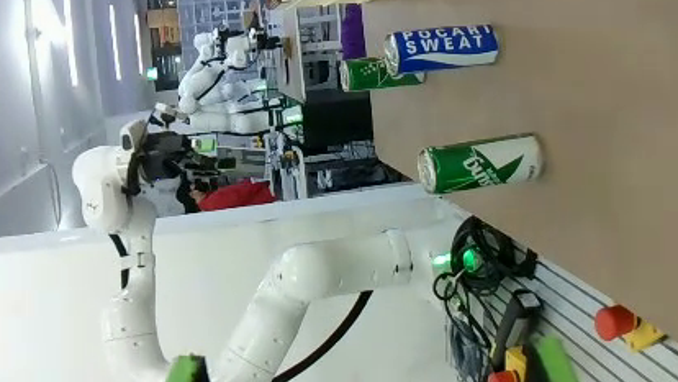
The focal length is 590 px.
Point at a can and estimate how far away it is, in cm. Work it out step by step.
Location: (510, 159)
Edge pixels: (477, 141), (483, 186)
Size in the image = √((483 − 477)² + (186 − 141)²) = 45 px
True size ≈ 4.9 cm
Distance from the camera = focal length × true size / size in the image = 590 × 4.9 / 45 = 64.2 cm
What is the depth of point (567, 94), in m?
0.565
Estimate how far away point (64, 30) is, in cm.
441.6
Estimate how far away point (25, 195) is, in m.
3.396
